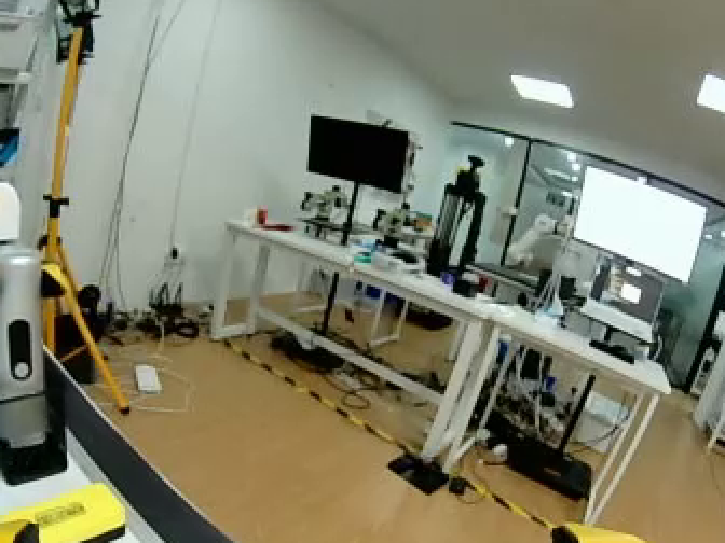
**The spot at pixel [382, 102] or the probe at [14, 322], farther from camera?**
The spot at pixel [382, 102], by depth.

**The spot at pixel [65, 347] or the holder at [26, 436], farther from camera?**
The spot at pixel [65, 347], by depth.

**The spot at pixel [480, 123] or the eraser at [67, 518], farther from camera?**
The spot at pixel [480, 123], by depth.

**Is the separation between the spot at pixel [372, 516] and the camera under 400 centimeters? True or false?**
True

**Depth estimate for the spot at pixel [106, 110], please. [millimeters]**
Estimated at 2243 millimeters.

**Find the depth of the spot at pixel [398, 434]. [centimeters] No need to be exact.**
211 centimeters from the camera.

